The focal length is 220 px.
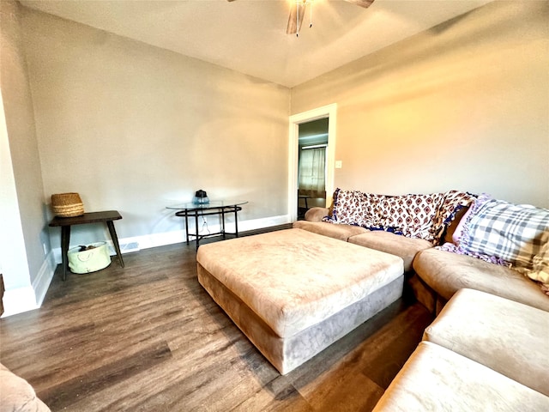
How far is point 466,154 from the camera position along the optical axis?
93.9 inches

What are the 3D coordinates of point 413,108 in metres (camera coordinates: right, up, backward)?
(1.72, 1.21, -2.75)

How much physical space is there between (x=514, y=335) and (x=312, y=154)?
6722 millimetres

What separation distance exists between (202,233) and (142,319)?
2144 millimetres

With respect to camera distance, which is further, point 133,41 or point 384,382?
point 133,41

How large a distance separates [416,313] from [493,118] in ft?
6.74

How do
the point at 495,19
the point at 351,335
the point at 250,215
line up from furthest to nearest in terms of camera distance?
the point at 250,215 → the point at 495,19 → the point at 351,335

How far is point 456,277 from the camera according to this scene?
1.47 m

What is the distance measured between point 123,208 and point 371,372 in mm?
3205

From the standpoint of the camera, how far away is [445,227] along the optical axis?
217 centimetres

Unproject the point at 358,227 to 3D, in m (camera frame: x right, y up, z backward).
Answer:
(1.07, -0.27, -2.83)

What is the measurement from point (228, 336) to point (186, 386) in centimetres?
37

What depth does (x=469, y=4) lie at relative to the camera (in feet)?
7.11

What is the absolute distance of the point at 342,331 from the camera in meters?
1.40

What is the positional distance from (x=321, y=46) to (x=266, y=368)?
3.51m

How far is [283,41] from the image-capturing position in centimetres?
282

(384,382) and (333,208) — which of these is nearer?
(384,382)

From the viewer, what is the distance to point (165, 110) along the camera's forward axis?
123 inches

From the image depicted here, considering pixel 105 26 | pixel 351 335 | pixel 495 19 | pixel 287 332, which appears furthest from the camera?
pixel 105 26

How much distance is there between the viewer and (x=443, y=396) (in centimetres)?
66

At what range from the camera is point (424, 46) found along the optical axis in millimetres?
2598

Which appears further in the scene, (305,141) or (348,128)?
(305,141)

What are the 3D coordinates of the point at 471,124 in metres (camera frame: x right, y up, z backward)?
(2.06, 0.86, -2.33)
